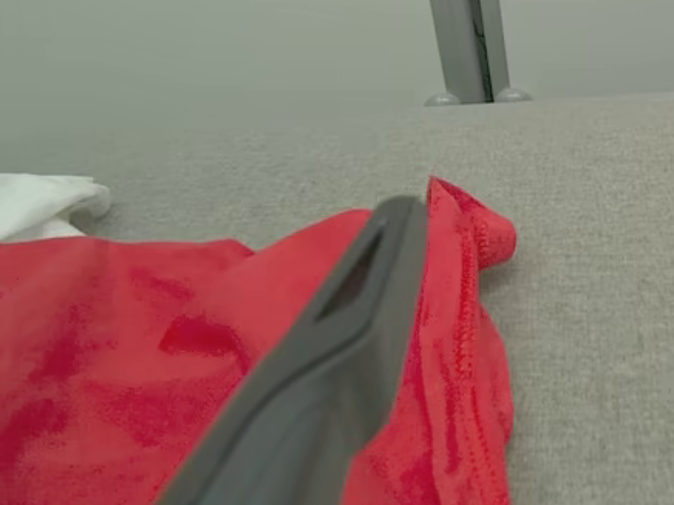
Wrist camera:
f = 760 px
1. Estimate how far pixel <557, 19> lies from pixel <671, 496> in the physical scene.
54.7 cm
2. In this picture, how far from the camera is pixel <280, 459>?
7.4 cm
3. the depth at pixel <557, 19>?
64.9 cm
4. Can you tell how far pixel <81, 250> is from the camera?
29.7 cm
5. Is it pixel <671, 496> or pixel <220, 27> that's closer to the camera?
pixel <671, 496>
6. Give me the range from the camera to pixel <317, 33>.
73.0 cm
7. how far away is pixel <81, 250> from pixel <317, 33>
48.3 cm
8. Is distance camera to pixel <54, 369> smaller than 14 cm? Answer yes or no.
no
